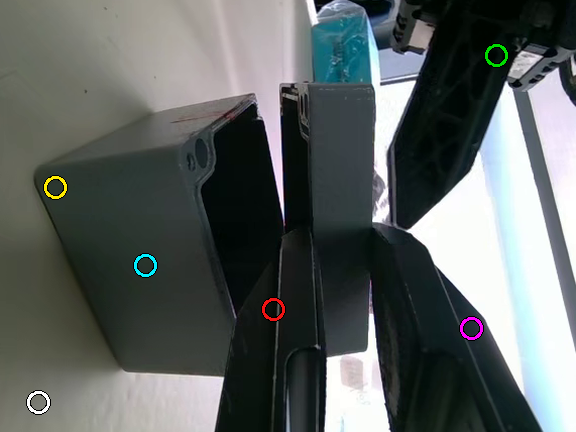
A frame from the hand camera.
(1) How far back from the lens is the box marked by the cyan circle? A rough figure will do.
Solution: 4 in
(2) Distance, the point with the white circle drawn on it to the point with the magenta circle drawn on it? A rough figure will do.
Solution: 4 in
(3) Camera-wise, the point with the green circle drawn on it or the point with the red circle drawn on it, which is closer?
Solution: the point with the red circle drawn on it
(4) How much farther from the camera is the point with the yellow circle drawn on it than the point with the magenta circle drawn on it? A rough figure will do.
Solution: 1 in
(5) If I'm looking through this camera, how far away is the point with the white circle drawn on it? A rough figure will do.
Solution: 3 in
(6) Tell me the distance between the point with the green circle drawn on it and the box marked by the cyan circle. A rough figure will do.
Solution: 5 in
